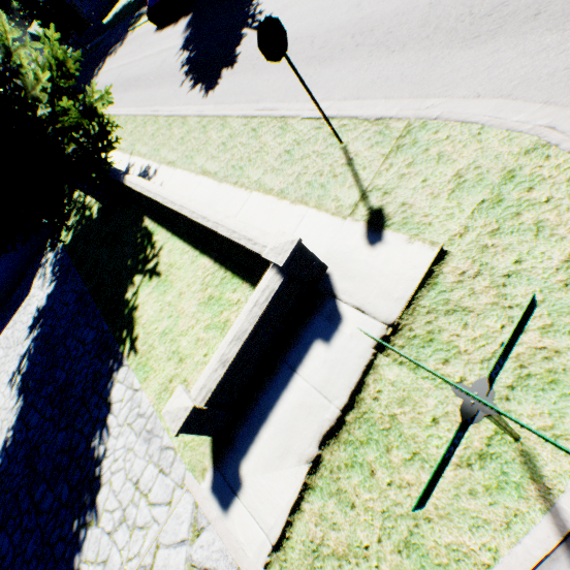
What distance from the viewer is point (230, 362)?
14.5 ft

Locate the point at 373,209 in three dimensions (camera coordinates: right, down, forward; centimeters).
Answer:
(132, -115, 490)

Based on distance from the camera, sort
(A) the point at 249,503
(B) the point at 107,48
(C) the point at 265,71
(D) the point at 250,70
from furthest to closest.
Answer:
(B) the point at 107,48, (D) the point at 250,70, (C) the point at 265,71, (A) the point at 249,503

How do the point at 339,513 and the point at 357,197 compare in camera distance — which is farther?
the point at 357,197

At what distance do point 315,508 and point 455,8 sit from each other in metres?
8.14

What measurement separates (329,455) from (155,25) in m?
27.4

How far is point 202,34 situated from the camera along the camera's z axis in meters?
14.4

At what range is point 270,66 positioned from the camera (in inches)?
359

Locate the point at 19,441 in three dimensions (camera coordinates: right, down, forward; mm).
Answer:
(-6791, 3970, 8607)

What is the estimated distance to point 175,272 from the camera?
759 cm

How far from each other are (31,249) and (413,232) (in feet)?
56.0

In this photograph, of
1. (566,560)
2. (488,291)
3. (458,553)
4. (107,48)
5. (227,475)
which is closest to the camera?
(566,560)

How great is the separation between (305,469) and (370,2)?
958 centimetres

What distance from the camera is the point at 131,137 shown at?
13.7 metres

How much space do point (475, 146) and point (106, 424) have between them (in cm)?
803

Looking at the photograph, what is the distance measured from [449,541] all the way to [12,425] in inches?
430

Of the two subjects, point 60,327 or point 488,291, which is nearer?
point 488,291

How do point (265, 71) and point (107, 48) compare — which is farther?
point (107, 48)

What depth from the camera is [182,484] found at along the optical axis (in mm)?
5055

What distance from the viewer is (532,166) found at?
381 centimetres

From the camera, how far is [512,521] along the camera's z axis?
9.24 ft

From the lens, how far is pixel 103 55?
3116 centimetres

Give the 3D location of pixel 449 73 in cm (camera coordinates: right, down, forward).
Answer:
(268, -344, 523)
